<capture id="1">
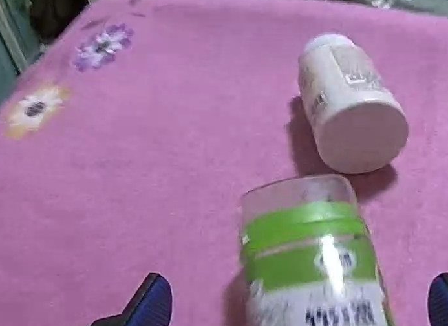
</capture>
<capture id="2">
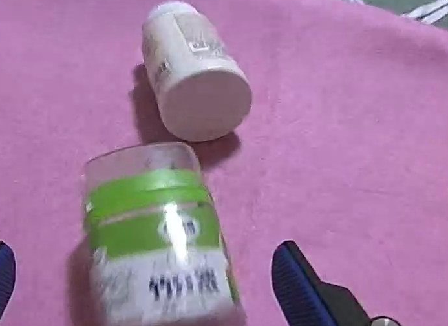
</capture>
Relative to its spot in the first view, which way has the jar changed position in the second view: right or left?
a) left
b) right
a
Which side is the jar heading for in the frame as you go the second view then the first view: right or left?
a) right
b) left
a
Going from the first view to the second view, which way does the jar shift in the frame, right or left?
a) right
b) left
b
